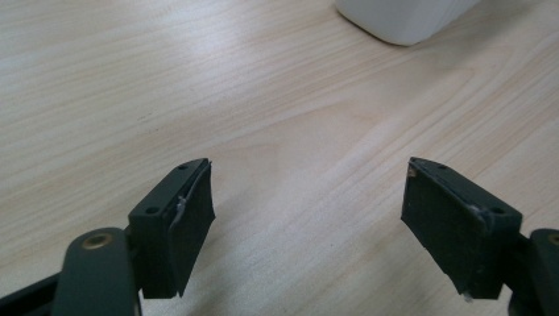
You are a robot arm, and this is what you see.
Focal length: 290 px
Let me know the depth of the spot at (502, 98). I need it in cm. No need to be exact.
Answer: The spot at (502, 98) appears at a camera distance of 16 cm.
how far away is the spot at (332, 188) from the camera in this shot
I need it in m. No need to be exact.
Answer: The camera sees the spot at (332, 188) at a depth of 0.13 m.
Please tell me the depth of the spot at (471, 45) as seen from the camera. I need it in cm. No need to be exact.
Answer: From the viewpoint of this photo, the spot at (471, 45) is 19 cm away.
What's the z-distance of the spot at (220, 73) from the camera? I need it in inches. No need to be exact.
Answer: The spot at (220, 73) is at a depth of 6 in.
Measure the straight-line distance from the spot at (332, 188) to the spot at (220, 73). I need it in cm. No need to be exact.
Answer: The distance of the spot at (332, 188) from the spot at (220, 73) is about 9 cm.
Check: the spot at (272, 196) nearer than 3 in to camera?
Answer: No
